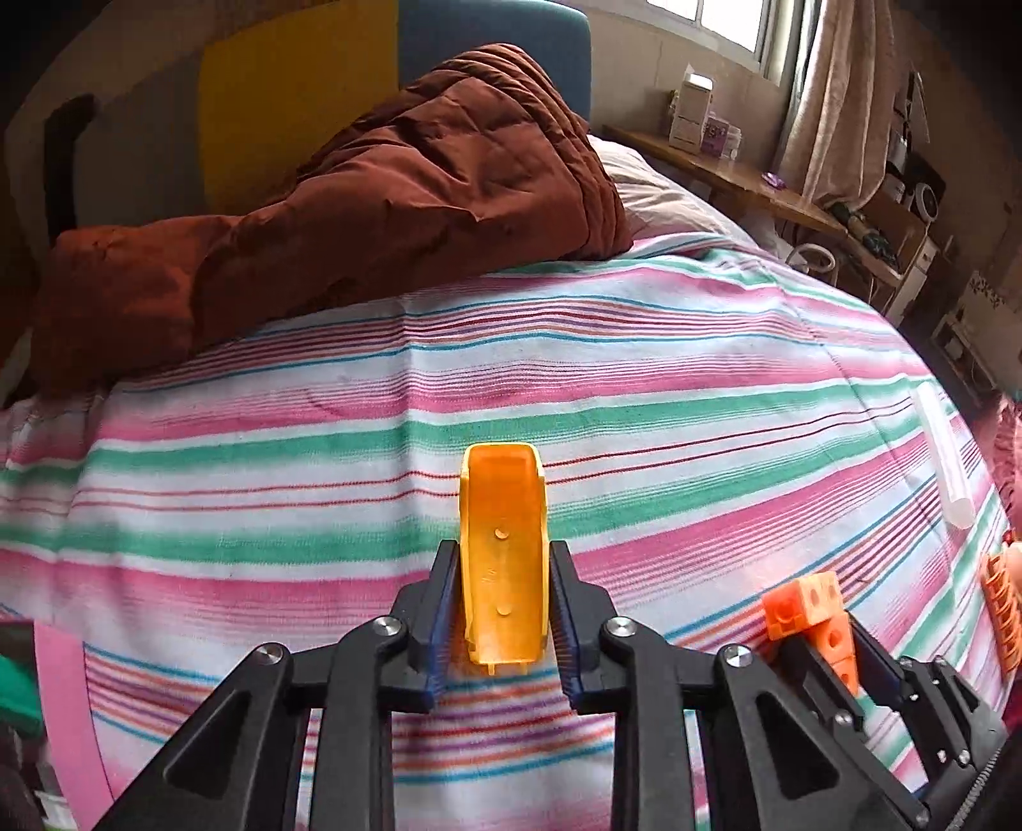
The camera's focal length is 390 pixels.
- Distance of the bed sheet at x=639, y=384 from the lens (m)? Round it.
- The bed sheet at x=639, y=384 sits 0.19 metres from the camera.
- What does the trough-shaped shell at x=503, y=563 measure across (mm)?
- The breadth of the trough-shaped shell at x=503, y=563 is about 24 millimetres.
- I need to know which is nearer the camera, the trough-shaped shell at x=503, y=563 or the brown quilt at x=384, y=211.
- Looking at the trough-shaped shell at x=503, y=563 and the brown quilt at x=384, y=211, the camera sits closer to the trough-shaped shell.
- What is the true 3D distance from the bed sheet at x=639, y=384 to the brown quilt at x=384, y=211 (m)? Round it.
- The bed sheet at x=639, y=384 and the brown quilt at x=384, y=211 are 0.16 metres apart.
